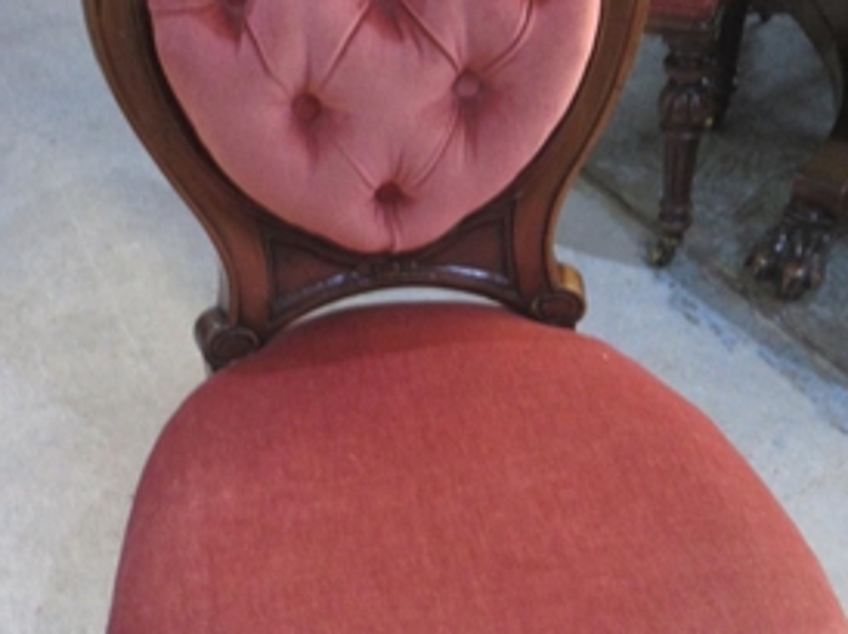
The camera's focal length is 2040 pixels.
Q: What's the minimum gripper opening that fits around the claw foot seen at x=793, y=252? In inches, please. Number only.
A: 3.7
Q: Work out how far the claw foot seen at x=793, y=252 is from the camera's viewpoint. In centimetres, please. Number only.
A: 213.3
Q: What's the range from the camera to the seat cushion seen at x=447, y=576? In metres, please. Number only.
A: 1.243
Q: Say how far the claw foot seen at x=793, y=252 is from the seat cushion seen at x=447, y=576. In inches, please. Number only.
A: 39.2
